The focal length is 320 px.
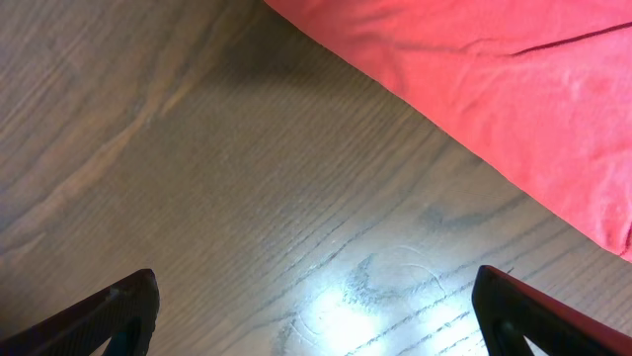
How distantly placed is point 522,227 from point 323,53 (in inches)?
7.25

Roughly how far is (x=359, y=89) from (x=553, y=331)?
185mm

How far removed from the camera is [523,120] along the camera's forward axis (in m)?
0.213

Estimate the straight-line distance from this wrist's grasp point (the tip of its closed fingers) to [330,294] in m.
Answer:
0.155

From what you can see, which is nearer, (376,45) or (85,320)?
(85,320)

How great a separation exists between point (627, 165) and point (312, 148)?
8.22 inches

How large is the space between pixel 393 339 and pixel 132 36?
11.68 inches

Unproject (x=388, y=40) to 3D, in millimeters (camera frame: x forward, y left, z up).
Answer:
(215, -51, 92)

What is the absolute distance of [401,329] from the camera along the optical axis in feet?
0.778

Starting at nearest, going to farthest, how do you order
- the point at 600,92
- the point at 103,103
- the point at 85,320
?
the point at 85,320 < the point at 600,92 < the point at 103,103

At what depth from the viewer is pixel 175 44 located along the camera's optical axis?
0.760 ft

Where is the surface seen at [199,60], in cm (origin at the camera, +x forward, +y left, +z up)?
(23.1, 8.2, 8.4)

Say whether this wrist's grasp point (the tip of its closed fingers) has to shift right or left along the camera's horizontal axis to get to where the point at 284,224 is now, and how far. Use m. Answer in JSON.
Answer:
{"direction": "left", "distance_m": 0.021}

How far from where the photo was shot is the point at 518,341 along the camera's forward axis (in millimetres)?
77

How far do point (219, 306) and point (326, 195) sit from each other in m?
0.121

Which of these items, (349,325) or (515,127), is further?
(349,325)

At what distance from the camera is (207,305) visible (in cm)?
25.0

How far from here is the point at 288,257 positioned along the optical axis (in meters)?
0.240

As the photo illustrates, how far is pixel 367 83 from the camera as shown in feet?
0.727

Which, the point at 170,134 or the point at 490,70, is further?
the point at 170,134

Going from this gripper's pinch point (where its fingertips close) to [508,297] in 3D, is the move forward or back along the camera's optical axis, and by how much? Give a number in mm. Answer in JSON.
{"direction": "back", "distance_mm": 18}

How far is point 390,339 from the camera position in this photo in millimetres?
239

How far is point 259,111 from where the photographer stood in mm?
231

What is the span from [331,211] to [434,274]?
0.288 ft

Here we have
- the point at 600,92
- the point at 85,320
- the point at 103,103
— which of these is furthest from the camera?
the point at 103,103

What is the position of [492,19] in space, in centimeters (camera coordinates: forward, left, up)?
(20.9, -11.8, 10.3)

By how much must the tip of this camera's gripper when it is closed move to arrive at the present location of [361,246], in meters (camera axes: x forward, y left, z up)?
(0.139, -0.036, -0.016)
